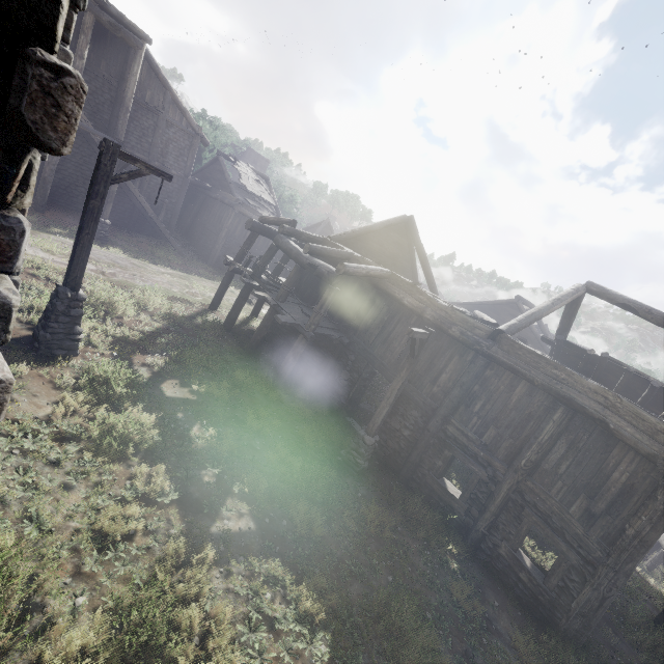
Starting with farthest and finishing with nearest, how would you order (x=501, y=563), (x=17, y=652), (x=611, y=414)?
(x=501, y=563)
(x=611, y=414)
(x=17, y=652)

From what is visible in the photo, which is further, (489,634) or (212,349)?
(212,349)

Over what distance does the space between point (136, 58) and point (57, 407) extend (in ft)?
65.5

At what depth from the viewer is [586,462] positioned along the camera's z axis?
7945mm

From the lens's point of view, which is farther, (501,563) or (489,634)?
(501,563)

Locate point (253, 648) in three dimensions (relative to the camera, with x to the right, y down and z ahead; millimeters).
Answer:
(-1120, 4531, 4746)

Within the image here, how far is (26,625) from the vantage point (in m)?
3.80

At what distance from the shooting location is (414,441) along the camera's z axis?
35.4 feet

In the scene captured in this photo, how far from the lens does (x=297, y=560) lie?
6320 millimetres

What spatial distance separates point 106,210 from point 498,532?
72.5 ft

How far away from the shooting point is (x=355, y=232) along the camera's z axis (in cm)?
1670

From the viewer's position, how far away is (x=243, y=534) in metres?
6.40

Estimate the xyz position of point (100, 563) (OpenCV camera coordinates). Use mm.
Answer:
(-3391, 3391, 4855)

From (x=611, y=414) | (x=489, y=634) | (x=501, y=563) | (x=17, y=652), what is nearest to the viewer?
(x=17, y=652)

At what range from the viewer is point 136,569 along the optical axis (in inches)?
198

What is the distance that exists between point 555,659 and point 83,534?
31.6 feet

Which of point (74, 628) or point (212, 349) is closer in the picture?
point (74, 628)

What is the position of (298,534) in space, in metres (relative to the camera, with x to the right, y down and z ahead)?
(-0.70, 4.22, 6.90)

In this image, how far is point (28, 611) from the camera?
3971 mm

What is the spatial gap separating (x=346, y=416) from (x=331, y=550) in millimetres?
6024

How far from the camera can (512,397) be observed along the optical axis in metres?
9.25

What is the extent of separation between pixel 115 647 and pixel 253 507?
10.8 ft

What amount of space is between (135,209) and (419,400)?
2250cm
